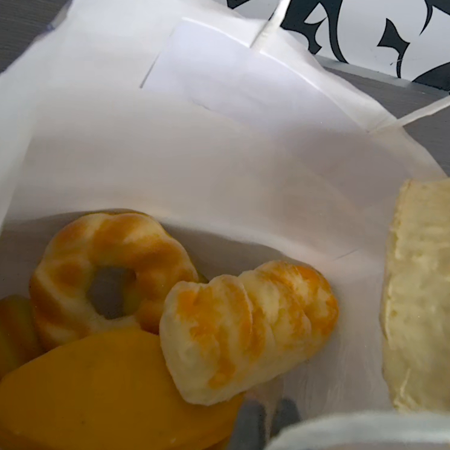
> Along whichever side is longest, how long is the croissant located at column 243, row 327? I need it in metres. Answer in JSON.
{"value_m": 0.102}
